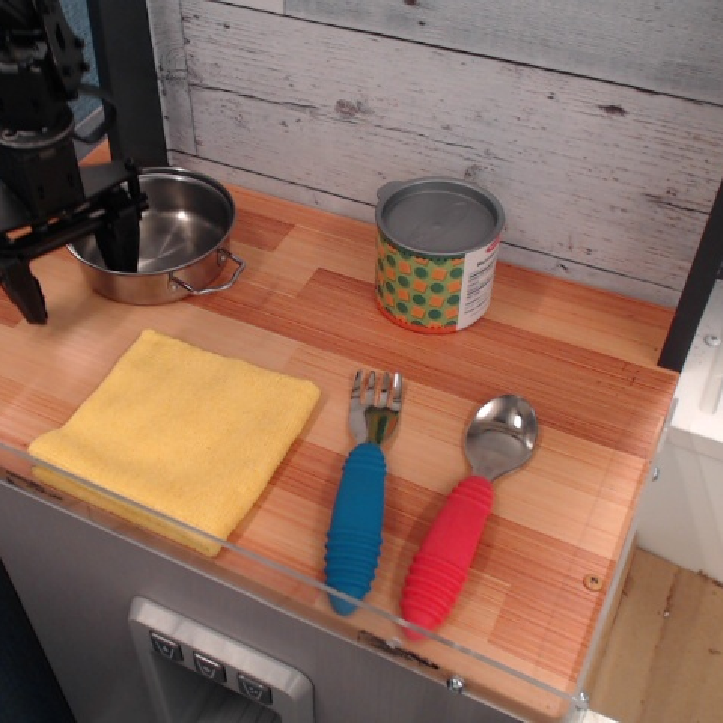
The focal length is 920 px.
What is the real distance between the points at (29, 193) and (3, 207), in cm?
2.4
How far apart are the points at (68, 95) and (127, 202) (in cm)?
7.6
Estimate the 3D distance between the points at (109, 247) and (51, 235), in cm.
4.3
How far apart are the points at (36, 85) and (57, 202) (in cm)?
6.6
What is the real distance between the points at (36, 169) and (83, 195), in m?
0.032
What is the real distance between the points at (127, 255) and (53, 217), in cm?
5.5
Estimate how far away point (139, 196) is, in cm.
49.9
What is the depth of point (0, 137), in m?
0.426
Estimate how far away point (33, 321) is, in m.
0.493
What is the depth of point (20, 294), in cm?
47.4
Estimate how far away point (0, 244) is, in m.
0.460
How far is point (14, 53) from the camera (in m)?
0.412
